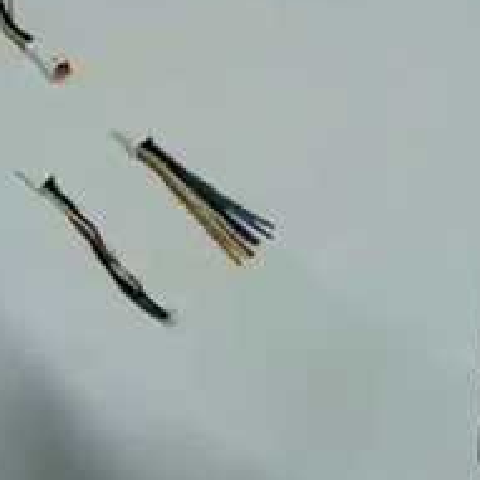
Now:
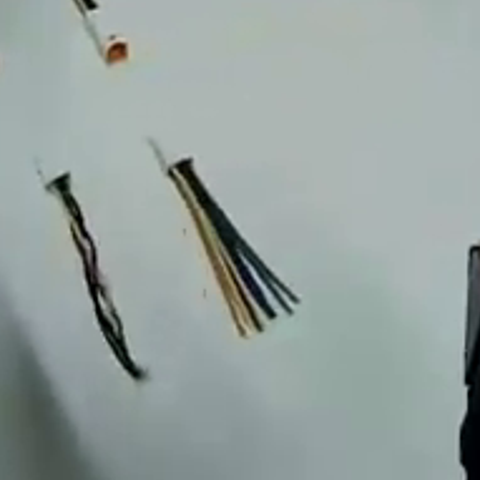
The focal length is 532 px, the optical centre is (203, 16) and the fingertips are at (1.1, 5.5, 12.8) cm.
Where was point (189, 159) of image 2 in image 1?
[149, 138]
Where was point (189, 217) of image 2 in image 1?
[165, 184]
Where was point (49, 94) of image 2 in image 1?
[12, 119]
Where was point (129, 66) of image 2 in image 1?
[76, 79]
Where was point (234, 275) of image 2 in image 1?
[218, 219]
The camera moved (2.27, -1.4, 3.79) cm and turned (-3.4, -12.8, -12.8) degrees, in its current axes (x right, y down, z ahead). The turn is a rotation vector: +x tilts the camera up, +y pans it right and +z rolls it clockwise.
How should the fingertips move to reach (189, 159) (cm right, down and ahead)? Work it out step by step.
In image 1: (149, 138)
Lens distortion: small
Corrected for the turn = (149, 138) rotated by (3.4, 12.8, 12.8) degrees = (245, 103)
Shift in x = 245 - 189 = 56 px
Pixels from centre = 245 - 203 = 42 px
Depth = (focal length * move right - pixels from centre * move ahead) / shift = (532 * 2.27 - 42 * 3.79) / 56 = (1207.64 - 159.18) / 56 = 1048.46 / 56 = 18.7 cm
Right of the camera = (x - centre x) * depth / focal length = (189 - 203) * 18.7 / 532 = -0.5 cm
Down from the camera = (y - centre y) * depth / focal length = (159 - 16) * 18.7 / 532 = 5.0 cm
From the fingertips = (right, down, depth) - fingertips = (-0.5, 5.0, 18.7) - (1.1, 5.5, 12.8) = (-1.6, -0.5, 5.9) cm
Is that point where the fingertips would close? no
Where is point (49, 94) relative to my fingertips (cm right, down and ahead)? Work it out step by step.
In image 1: (12, 119)
Lens distortion: too large to triangulate
Estimated depth: about 21.3 cm
Right of the camera: about -6.4 cm
Down from the camera: about 3.2 cm
From the fingertips = (right, down, depth) - fingertips = (-6.4, 3.2, 21.3) - (1.1, 5.5, 12.8) = (-7.5, -2.3, 8.5) cm
Is that point where the fingertips would close? no
